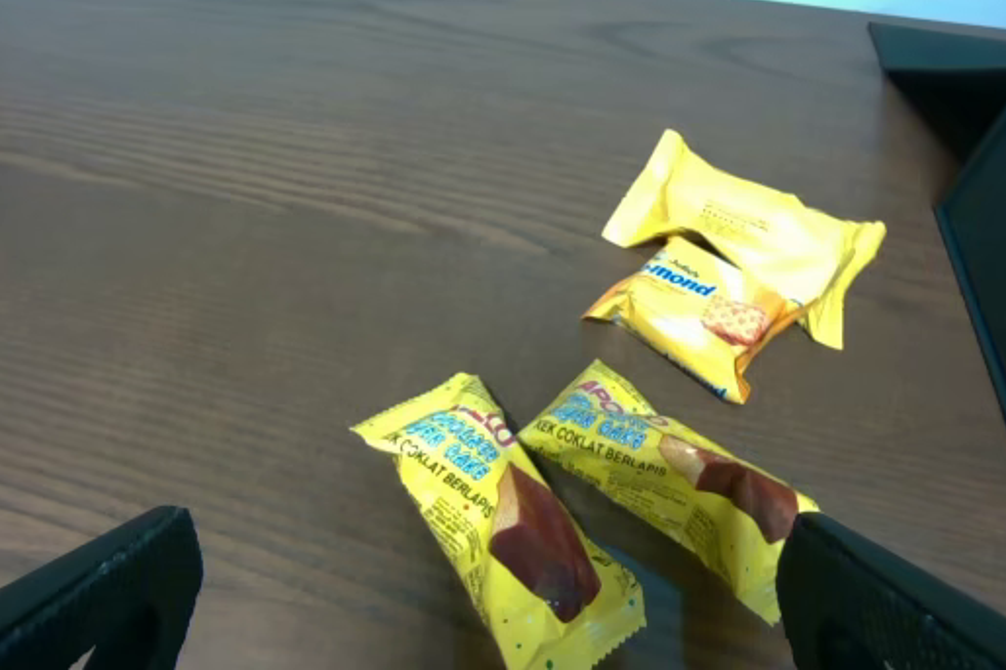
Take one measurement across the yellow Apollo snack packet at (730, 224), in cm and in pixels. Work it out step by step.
Actual size ≈ 10.9 cm
Endpoints: (637, 179), (850, 282)
Size in pixels = √((850 − 637)² + (282 − 179)²) = 237 px
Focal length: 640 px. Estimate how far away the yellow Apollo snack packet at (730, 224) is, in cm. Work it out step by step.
Depth = focal length × actual size / size in pixels = 640 × 10.9 / 237 = 29.4 cm
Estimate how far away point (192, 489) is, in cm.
22.8
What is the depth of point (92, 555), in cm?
7.5
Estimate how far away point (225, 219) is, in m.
0.326
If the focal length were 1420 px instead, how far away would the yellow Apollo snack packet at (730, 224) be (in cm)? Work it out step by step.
Depth = focal length × actual size / size in pixels = 1420 × 10.9 / 237 = 65.3 cm
